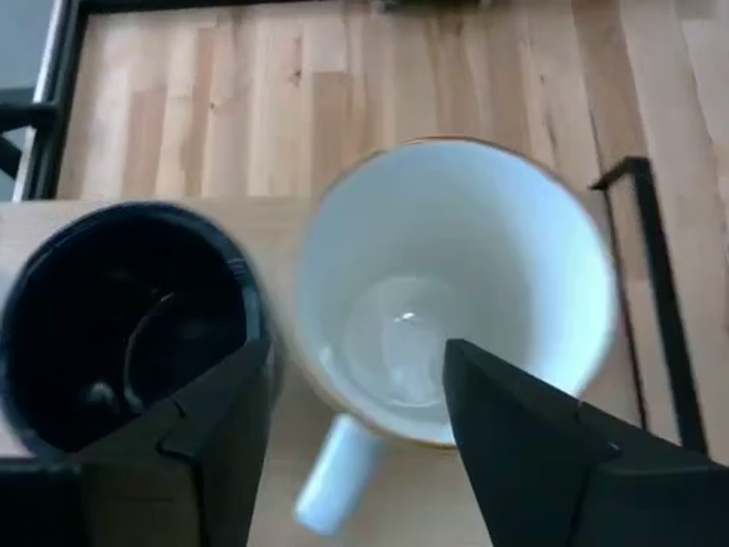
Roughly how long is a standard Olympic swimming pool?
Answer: 50 metres
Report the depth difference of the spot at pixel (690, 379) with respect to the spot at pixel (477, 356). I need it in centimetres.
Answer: 12.4 cm
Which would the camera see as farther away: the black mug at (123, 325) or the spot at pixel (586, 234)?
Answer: the black mug at (123, 325)
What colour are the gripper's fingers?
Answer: Black
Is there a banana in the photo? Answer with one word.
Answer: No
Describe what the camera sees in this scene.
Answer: Two open cups are seen from above, a pale one with a thin brown rim and a dark one to its left. They sit on a light wooden surface, with dark metal bars near the edges of the view. The black fingers of a gripper reach in from the bottom.
